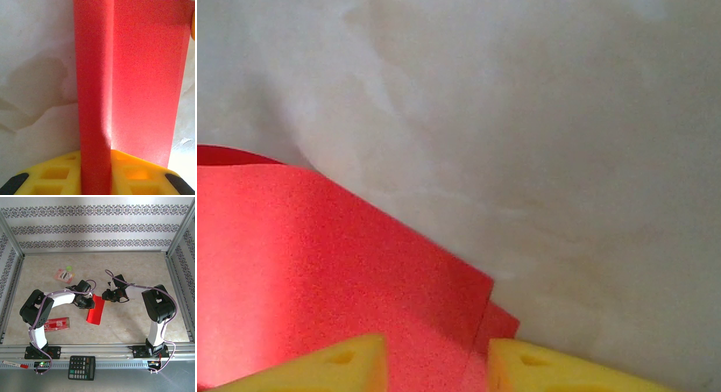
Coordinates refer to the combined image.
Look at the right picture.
**Estimate the camera's range to the curved paper at <288, 262>. Answer in centimeters.**
Around 11.3 centimeters.

**Estimate the camera's range to the spot at pixel <259, 234>. Answer in centimeters.**
Around 11.1 centimeters.

**Estimate the camera's range to the spot at pixel <456, 267>. Answer in centimeters.**
Around 9.4 centimeters.

**Estimate the camera's range to the spot at pixel <367, 382>. Answer in centimeters.**
Around 7.2 centimeters.

**Estimate the camera's range to the spot at pixel <351, 156>. Answer in centimeters.**
Around 10.6 centimeters.

**Estimate the camera's range to the spot at pixel <451, 333>. Answer in centimeters.**
Around 9.8 centimeters.

**Let me check the distance from the curved paper at <288, 262> to the spot at pixel <456, 267>. Answer in centimeters.**
approx 4.6 centimeters

